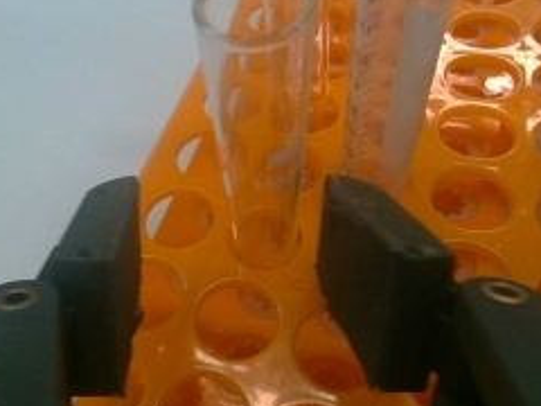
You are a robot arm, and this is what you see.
Operator: Of the surface at (395, 104) and the surface at (25, 319), which is a longer way from the camera?
Robot: the surface at (395, 104)
Operator: Compared with the surface at (517, 25), is the surface at (472, 371) farther from the camera?
Robot: no
Operator: Does the surface at (32, 195) lie beyond 0.4 m of the camera?
Robot: no
Operator: Distance, the surface at (472, 371) to the surface at (517, 25) in metres?
Robot: 0.133 m
Operator: Which of the surface at (409, 391) and the surface at (172, 165) is at the front, depth-wise?
Robot: the surface at (409, 391)
Operator: Find the real distance, not the image one, between the surface at (395, 104) and the surface at (25, 319). I need it in metres.
Robot: 0.081 m
